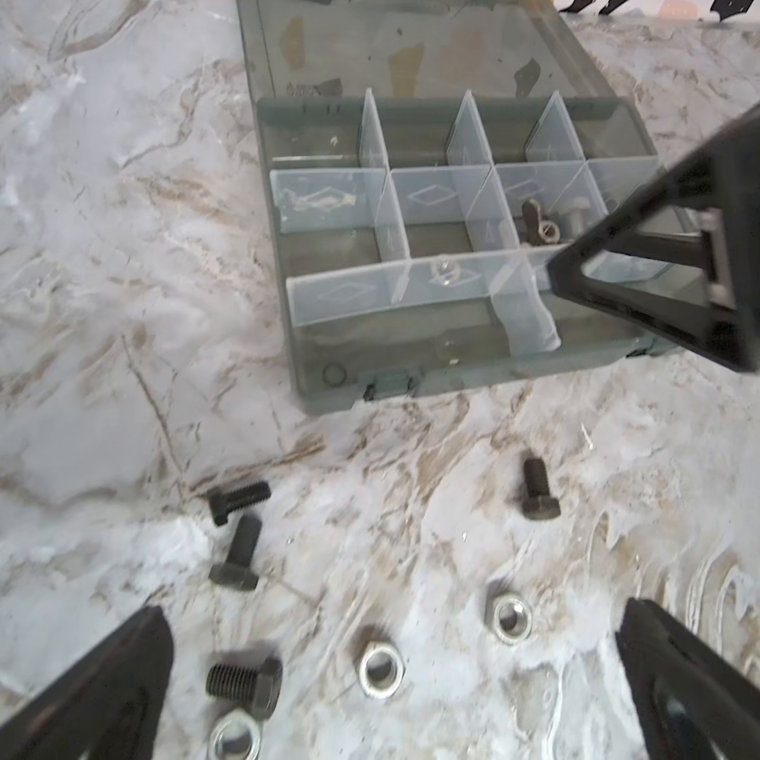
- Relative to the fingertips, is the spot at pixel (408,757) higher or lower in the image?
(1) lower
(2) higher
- (1) lower
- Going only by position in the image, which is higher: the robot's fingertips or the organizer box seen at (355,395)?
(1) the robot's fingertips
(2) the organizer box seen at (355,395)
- (2) the organizer box seen at (355,395)
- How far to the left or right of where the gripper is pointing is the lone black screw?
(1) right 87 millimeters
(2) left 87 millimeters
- (1) right 87 millimeters
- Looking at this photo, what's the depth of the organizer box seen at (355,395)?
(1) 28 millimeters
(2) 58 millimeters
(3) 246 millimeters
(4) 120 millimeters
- (3) 246 millimeters
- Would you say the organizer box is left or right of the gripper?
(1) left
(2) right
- (1) left
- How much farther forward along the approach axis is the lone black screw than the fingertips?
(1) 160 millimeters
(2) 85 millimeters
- (1) 160 millimeters
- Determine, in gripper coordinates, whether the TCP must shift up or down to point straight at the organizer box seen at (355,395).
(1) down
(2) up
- (1) down
